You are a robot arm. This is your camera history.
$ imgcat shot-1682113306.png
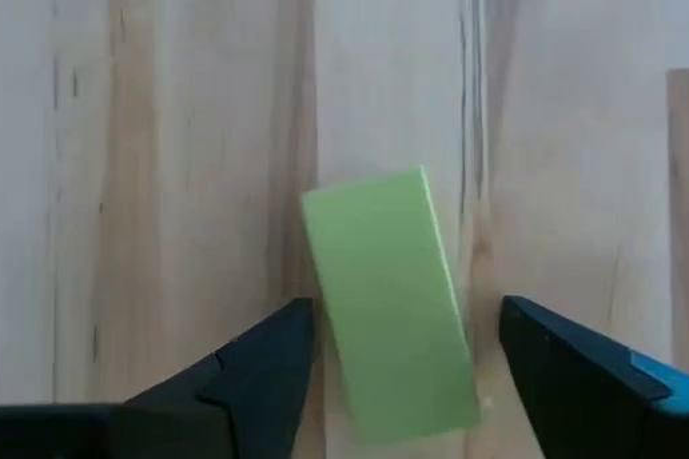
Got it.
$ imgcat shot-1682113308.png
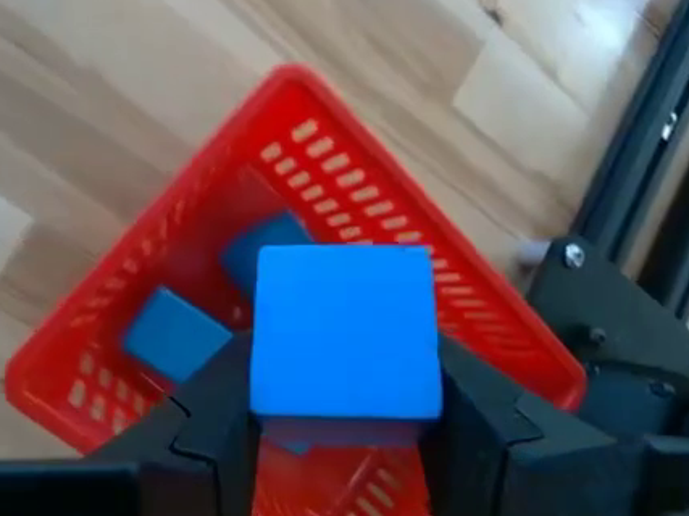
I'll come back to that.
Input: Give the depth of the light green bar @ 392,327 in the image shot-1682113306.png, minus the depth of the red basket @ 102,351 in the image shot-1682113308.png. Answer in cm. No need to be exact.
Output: -9
